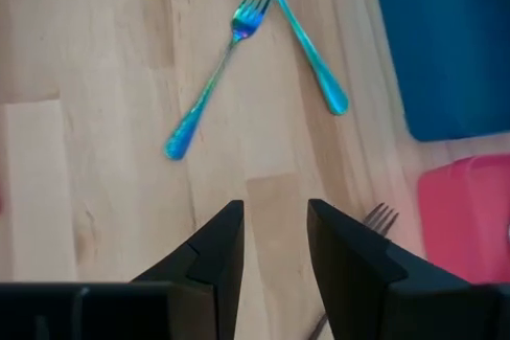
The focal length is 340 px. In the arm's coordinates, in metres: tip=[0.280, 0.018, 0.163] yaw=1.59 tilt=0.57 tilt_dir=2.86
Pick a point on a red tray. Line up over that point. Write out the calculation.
Red tray: at (496, 182)
Where the gripper would land: (220, 214)
Offset right in the picture ~ 0.279 m
Offset up in the picture ~ 0.033 m
Picture right, in the arm's axes = (cos(yaw), sin(yaw)) = (cos(1.59), sin(1.59)) = (-0.019, 1.000)
Picture up, in the arm's axes = (-sin(yaw), cos(yaw)) = (-1.000, -0.019)
Move = offset right * picture right + offset up * picture up = 0.279 * (-0.019, 1.000) + 0.033 * (-1.000, -0.019) = (-0.038, 0.278) m
Target = tip + move = (0.280, 0.018) + (-0.038, 0.278) = (0.242, 0.296) m
Length of the move = sqrt((-0.038)**2 + 0.278**2) = 0.281 m
Already lined up (within 0.02 m)? 0.281 >= 0.02, so no
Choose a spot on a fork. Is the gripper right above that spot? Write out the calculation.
Fork: at (248, 16)
Where the gripper would land: (220, 214)
Offset right in the picture ~ 0.020 m
Offset up in the picture ~ 0.177 m
Picture right, in the arm's axes = (cos(yaw), sin(yaw)) = (cos(1.59), sin(1.59)) = (-0.019, 1.000)
Picture up, in the arm's axes = (-sin(yaw), cos(yaw)) = (-1.000, -0.019)
Move = offset right * picture right + offset up * picture up = 0.020 * (-0.019, 1.000) + 0.177 * (-1.000, -0.019) = (-0.177, 0.017) m
Target = tip + move = (0.280, 0.018) + (-0.177, 0.017) = (0.103, 0.035) m
Length of the move = sqrt((-0.177)**2 + 0.017**2) = 0.178 m
Lined up (within 0.02 m)? 0.178 >= 0.02, so no
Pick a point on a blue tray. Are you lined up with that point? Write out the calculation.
Blue tray: at (485, 19)
Where the gripper would land: (220, 214)
Offset right in the picture ~ 0.287 m
Offset up in the picture ~ 0.212 m
Picture right, in the arm's axes = (cos(yaw), sin(yaw)) = (cos(1.59), sin(1.59)) = (-0.019, 1.000)
Picture up, in the arm's axes = (-sin(yaw), cos(yaw)) = (-1.000, -0.019)
Move = offset right * picture right + offset up * picture up = 0.287 * (-0.019, 1.000) + 0.212 * (-1.000, -0.019) = (-0.217, 0.283) m
Target = tip + move = (0.280, 0.018) + (-0.217, 0.283) = (0.063, 0.301) m
Length of the move = sqrt((-0.217)**2 + 0.283**2) = 0.357 m
Lined up (within 0.02 m)? 0.357 >= 0.02, so no
